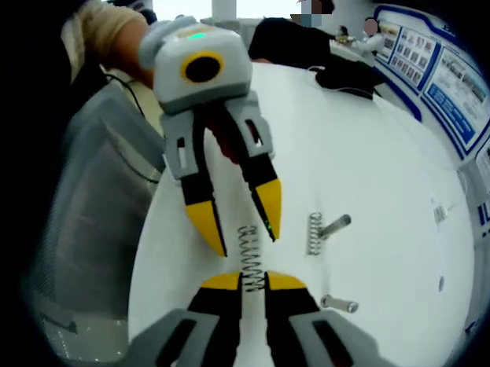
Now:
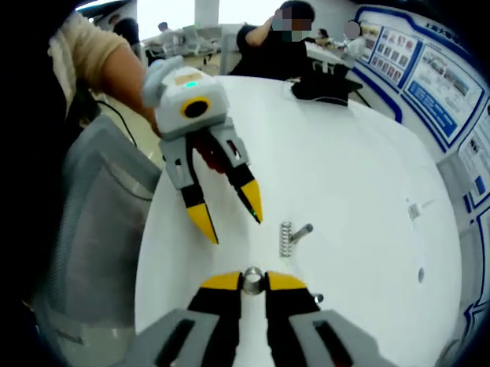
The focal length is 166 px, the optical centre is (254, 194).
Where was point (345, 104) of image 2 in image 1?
[370, 98]
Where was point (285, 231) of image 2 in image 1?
[313, 224]
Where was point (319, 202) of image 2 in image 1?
[350, 194]
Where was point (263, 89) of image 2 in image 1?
[286, 76]
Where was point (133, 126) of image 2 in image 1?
[149, 116]
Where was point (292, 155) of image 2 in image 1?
[320, 141]
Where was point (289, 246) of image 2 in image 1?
[318, 242]
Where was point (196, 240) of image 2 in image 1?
hidden
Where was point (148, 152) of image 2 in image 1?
hidden
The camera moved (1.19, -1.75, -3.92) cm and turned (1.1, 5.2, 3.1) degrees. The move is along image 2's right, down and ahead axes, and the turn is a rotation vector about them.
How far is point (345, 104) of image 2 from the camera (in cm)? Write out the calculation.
In image 1: (370, 98)
Lens distortion: too large to triangulate
Depth ≈ 49.1 cm
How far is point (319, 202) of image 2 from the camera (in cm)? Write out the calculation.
In image 1: (350, 194)
Lens distortion: too large to triangulate
Depth ≈ 27.6 cm
